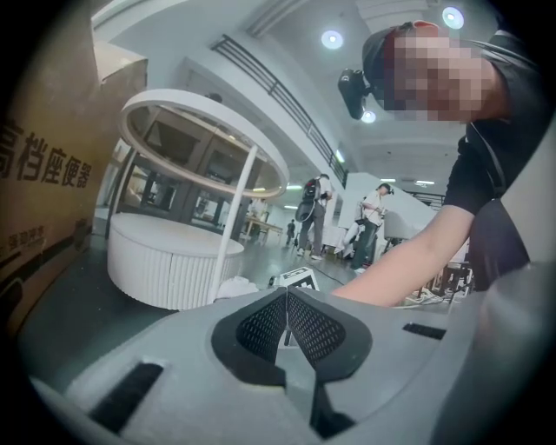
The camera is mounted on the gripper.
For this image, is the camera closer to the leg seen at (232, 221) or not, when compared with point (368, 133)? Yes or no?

Yes

